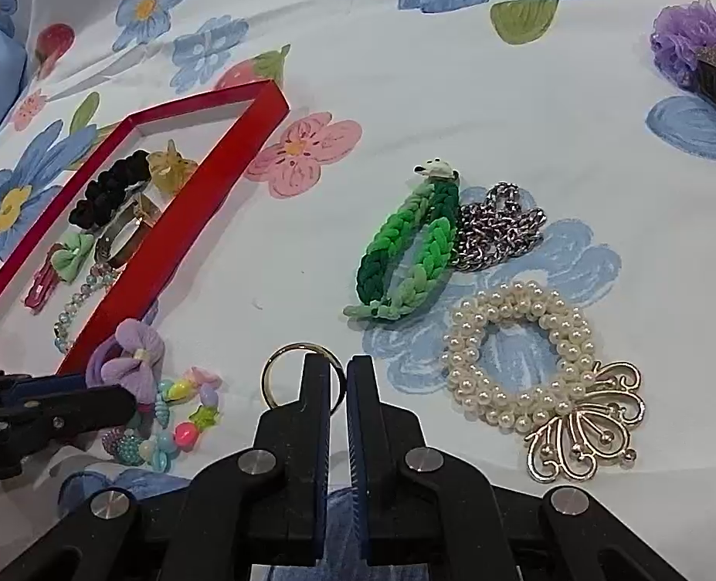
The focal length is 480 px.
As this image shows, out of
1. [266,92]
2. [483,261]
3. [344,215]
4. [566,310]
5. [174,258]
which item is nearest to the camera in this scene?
[566,310]

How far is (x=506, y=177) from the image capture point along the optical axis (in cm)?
22.3

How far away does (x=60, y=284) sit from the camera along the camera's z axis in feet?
1.069

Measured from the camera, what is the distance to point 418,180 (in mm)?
242

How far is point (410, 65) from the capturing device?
0.301m

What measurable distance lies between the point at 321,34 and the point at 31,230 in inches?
12.57

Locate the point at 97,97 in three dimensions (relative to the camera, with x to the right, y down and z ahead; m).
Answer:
(-0.332, -0.241, 0.504)

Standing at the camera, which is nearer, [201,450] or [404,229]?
[201,450]

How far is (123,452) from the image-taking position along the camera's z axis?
19.1 cm

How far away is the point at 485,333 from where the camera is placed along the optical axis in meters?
0.180

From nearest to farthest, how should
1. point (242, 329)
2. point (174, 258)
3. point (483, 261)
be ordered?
point (483, 261), point (242, 329), point (174, 258)

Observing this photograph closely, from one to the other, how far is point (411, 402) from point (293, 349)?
55 millimetres

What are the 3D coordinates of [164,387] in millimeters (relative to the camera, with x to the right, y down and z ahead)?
(-93, 49, 214)

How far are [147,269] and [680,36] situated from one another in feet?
1.154

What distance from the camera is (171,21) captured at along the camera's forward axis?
483mm

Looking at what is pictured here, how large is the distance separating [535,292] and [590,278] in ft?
0.088

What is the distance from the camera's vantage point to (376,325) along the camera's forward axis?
8.02 inches

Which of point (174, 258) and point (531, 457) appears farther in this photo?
point (174, 258)

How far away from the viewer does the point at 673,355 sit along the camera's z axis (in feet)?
0.480

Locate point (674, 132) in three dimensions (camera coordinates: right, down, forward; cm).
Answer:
(16.8, -7.7, 19.8)

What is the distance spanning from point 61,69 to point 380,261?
675mm

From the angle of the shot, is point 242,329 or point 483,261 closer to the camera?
point 483,261
